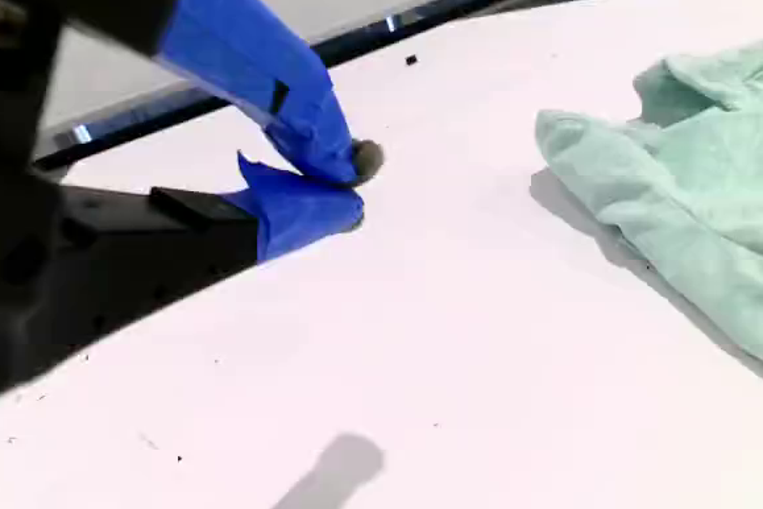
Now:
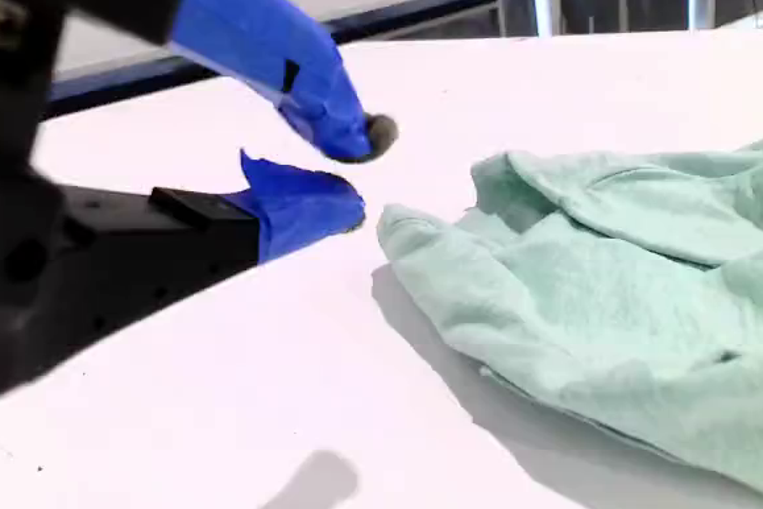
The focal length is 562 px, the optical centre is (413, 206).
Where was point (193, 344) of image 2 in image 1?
[318, 328]
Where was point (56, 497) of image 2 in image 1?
[200, 484]
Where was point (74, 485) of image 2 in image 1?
[217, 472]
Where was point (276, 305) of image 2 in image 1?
[396, 286]
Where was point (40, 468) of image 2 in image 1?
[184, 454]
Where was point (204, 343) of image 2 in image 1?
[330, 326]
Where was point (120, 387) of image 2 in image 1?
[253, 371]
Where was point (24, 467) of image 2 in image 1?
[169, 453]
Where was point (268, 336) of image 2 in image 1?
[393, 318]
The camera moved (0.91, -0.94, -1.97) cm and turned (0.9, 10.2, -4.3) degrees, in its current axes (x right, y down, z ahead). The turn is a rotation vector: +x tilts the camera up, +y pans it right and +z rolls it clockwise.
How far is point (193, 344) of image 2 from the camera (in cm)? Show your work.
Same point in image 1: (318, 328)
Lens distortion: too large to triangulate
Depth by eye ~ 22.0 cm
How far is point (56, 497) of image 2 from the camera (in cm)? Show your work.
Same point in image 1: (200, 484)
Lens distortion: too large to triangulate
Depth by eye ~ 15.6 cm
